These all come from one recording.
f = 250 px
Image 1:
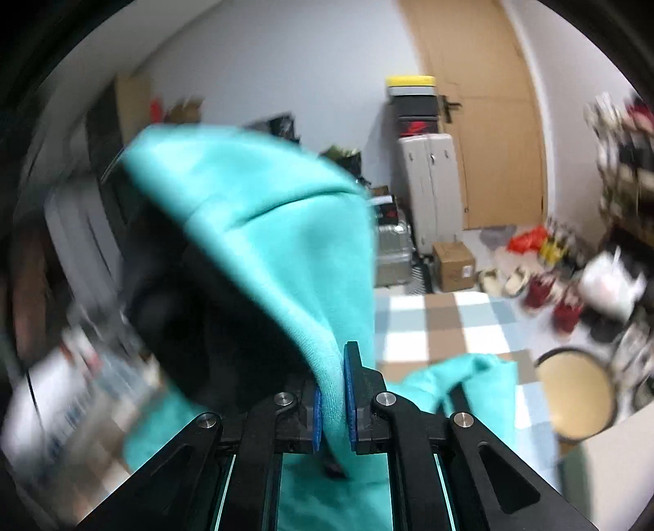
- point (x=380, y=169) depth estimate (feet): 5.1
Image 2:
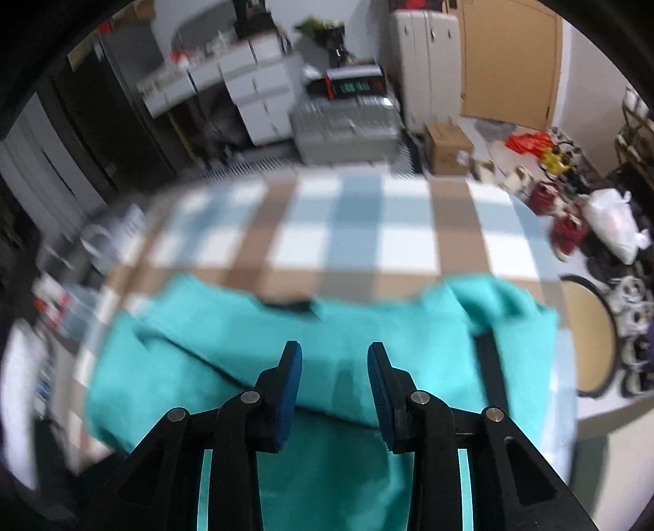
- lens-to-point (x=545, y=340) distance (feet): 0.4
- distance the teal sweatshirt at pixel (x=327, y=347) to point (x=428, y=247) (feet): 0.5
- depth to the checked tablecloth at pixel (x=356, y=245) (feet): 0.9
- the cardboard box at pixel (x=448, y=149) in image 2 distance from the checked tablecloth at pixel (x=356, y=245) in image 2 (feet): 2.7
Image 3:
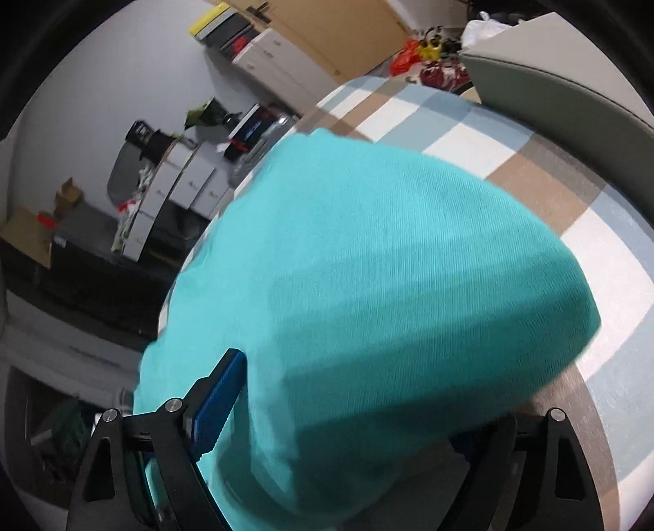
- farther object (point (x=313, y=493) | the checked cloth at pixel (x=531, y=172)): checked cloth at pixel (x=531, y=172)
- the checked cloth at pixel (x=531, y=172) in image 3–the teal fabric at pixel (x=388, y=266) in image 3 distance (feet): 0.4
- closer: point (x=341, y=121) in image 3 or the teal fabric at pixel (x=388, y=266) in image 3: teal fabric at pixel (x=388, y=266) in image 3
